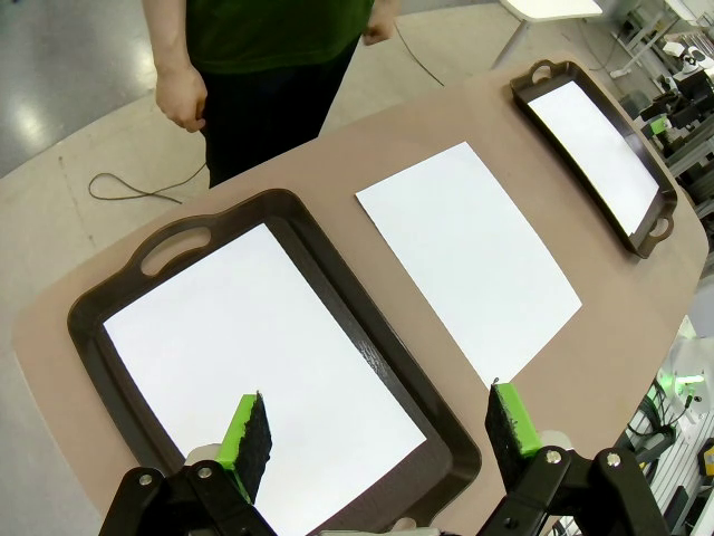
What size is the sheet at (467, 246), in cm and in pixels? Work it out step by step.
Actual span: about 29.6 cm
Opposite edges: (412, 166), (539, 350)
Span in pixels = sqrt((539 - 412)^2 + (350 - 166)^2) = 224 px
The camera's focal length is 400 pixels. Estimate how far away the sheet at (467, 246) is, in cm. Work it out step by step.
Distance = focal length * actual span / span in pixels = 400 * 29.6 / 224 = 52.9 cm
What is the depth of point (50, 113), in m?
1.29
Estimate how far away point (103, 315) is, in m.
0.36
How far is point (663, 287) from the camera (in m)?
0.60
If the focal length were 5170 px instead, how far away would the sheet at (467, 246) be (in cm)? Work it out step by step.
Distance = focal length * actual span / span in pixels = 5170 * 29.6 / 224 = 683.2 cm
